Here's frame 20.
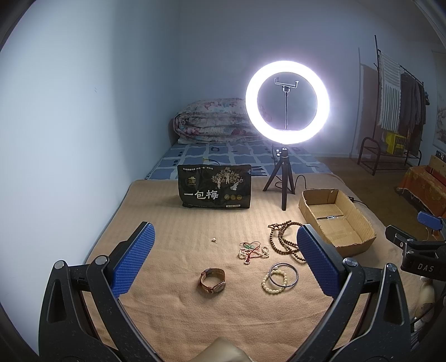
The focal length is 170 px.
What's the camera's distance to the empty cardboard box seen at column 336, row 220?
46.1 centimeters
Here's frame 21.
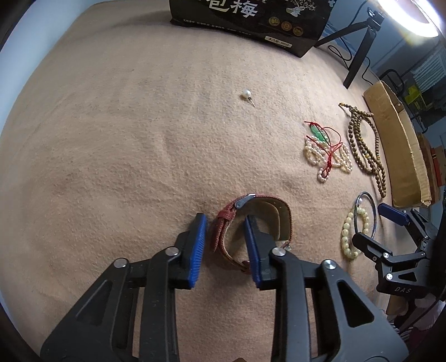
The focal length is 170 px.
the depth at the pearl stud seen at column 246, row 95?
15.7 centimeters
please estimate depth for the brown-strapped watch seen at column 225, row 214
10.9 centimeters
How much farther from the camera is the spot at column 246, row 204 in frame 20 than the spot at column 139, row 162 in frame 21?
43.5 centimeters
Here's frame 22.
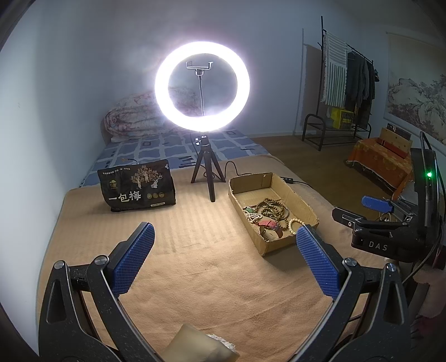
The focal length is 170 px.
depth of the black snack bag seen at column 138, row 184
47.0 centimeters
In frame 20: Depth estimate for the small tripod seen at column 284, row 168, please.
54.6 centimeters
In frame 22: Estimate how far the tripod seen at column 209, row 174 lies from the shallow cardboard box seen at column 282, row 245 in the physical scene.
30.3 centimeters
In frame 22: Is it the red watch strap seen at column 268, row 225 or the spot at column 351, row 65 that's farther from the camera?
the spot at column 351, row 65
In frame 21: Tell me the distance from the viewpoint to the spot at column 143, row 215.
11.0 centimeters
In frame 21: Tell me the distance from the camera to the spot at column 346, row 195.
15.8 centimeters
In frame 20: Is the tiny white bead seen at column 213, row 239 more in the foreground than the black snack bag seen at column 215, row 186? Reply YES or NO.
YES
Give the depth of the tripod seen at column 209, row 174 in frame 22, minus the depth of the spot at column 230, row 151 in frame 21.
39.9 centimeters
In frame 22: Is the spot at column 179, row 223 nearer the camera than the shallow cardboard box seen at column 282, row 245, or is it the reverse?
the shallow cardboard box seen at column 282, row 245
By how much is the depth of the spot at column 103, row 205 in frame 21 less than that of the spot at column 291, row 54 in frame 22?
148.9 centimeters
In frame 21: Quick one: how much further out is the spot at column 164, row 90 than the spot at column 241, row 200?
2.9 centimeters
